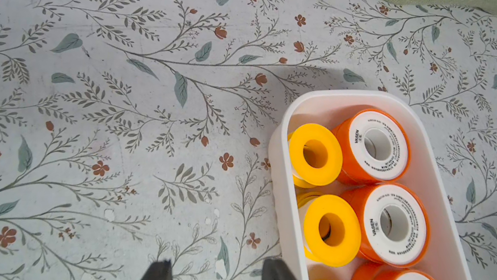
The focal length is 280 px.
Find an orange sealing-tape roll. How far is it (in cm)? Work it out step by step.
Position in the image: (372, 138)
Edge pixels: (341, 149), (408, 141)
Size in pixels = sqrt((408 - 341)^2 + (149 - 141)^2) = 67 px
Actual size ≈ 7.3 cm
Distance from the camera = focal length * actual size / size in pixels = 280 * 7.3 / 67 = 30.5 cm
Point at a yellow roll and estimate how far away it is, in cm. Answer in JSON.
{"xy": [314, 146], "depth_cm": 28.5}
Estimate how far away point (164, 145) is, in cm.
28.7
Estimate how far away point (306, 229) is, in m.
0.249
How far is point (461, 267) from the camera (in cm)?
25.4
